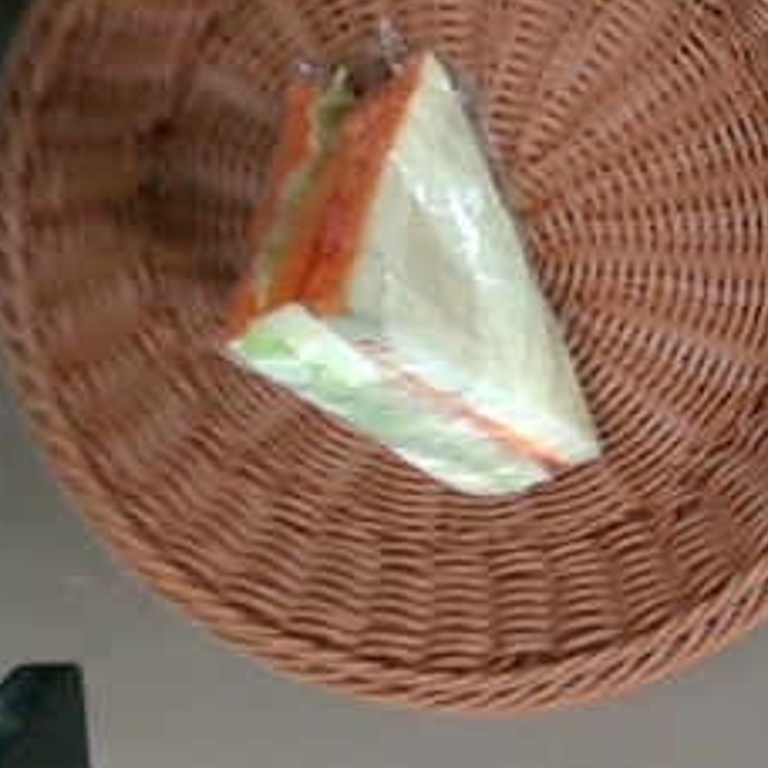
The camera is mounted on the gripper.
Query: When adding a border on one side to centre the round reddish-brown woven basket located at (698,102), which side is left without a border, left or right?
A: left
B: right
Result: A
Query: On a crowded shelf, which would be harder to squeeze into a gap, the sandwich or the round reddish-brown woven basket located at (698,102)?
A: the sandwich
B: the round reddish-brown woven basket
Result: B
Query: Along a one-metre shelf, which could you line up fewer of, end to end: the sandwich or the round reddish-brown woven basket located at (698,102)?
A: the round reddish-brown woven basket
B: the sandwich
Result: A
